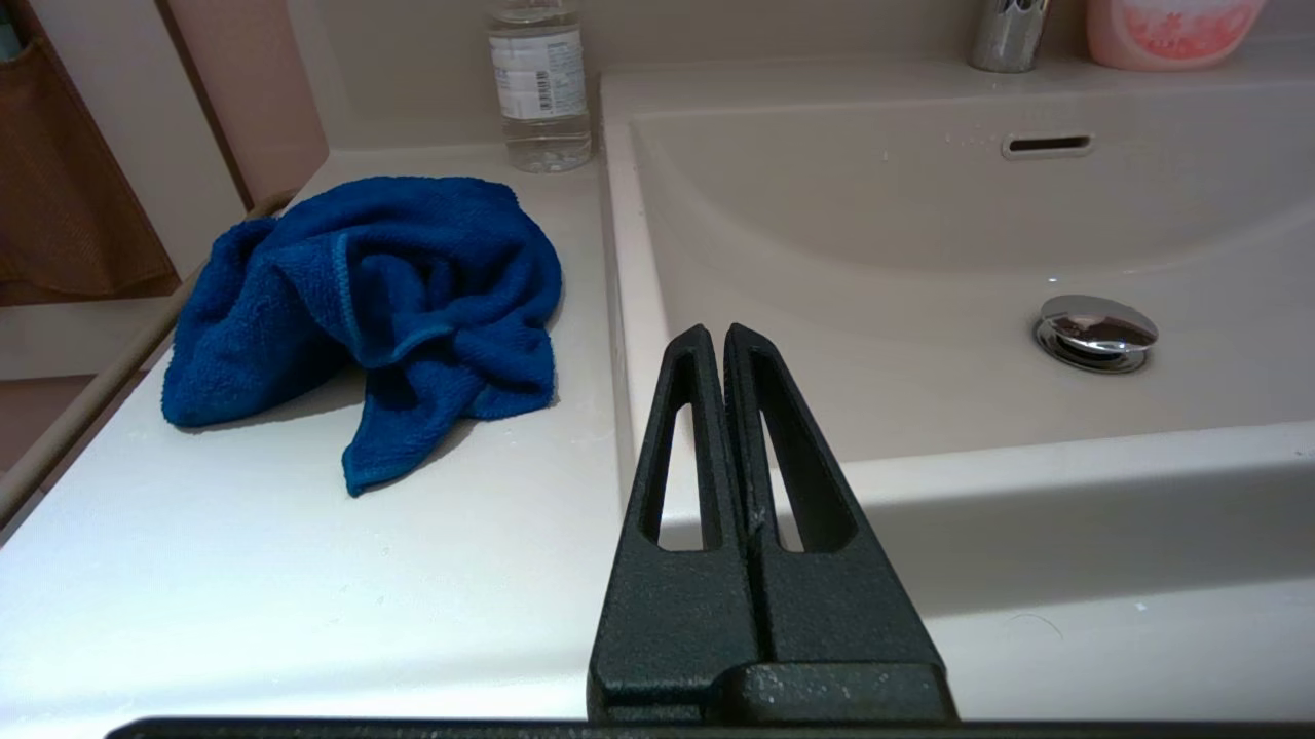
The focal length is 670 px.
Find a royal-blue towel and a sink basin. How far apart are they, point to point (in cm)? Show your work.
Royal-blue towel: pixel (375, 307), depth ≈ 25.4 cm
Sink basin: pixel (873, 237), depth ≈ 47.3 cm
Offset across the image ≈ 27.0 cm
Depth offset = 47.3 - 25.4 = 21.9 cm
Distance = sqrt(offset across the image^2 + depth offset^2) = sqrt(27.0^2 + 21.9^2) = 34.8 cm
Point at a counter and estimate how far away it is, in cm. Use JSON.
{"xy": [257, 574], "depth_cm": 21.1}
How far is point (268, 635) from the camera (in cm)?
19.5
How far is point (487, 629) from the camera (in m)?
0.20
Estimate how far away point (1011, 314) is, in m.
0.46
